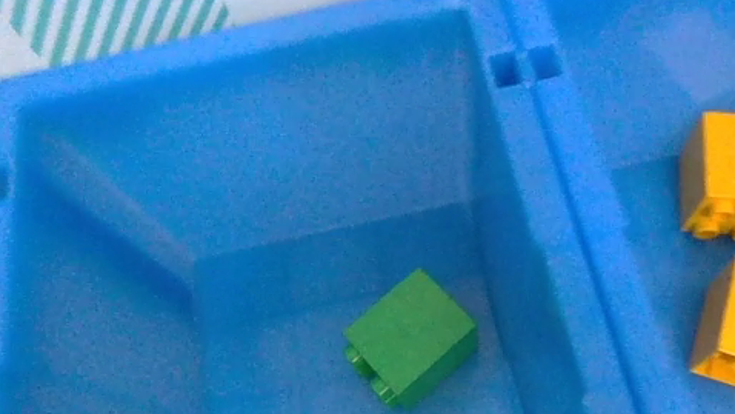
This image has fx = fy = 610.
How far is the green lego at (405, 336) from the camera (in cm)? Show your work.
Physical size ≈ 3.8 cm
Edges: (377, 304), (442, 377)
Size in the image = √((442 - 377)² + (377 - 304)²) = 98 px
Depth = focal length · physical size / size in the image = 610 · 3.8 / 98 = 23.7 cm
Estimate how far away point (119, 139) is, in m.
0.19
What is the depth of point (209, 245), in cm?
26.2
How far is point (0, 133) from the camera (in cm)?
17.4
